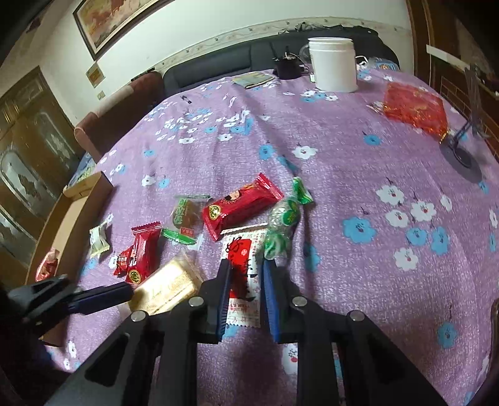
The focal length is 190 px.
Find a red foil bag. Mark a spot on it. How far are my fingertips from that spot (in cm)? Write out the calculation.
Where the fingertips would meet: pixel (247, 268), depth ≈ 12.9 cm
Red foil bag: pixel (243, 203), depth ≈ 15.6 cm
Ahead = object depth - fingertip depth = 15.6 - 12.9 = 2.7 cm
Right of the fingertips ≈ -0.4 cm
Down from the fingertips ≈ -4.6 cm
Distance = √(ahead² + right² + down²) = √(2.7² + (-0.4)² + (-4.6)²) = 5.3 cm
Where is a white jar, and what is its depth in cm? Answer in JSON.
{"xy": [338, 65], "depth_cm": 21.7}
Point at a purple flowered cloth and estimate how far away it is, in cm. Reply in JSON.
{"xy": [395, 240], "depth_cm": 11.1}
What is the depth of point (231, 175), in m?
0.200
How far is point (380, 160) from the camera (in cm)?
15.5
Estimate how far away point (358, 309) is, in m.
0.096
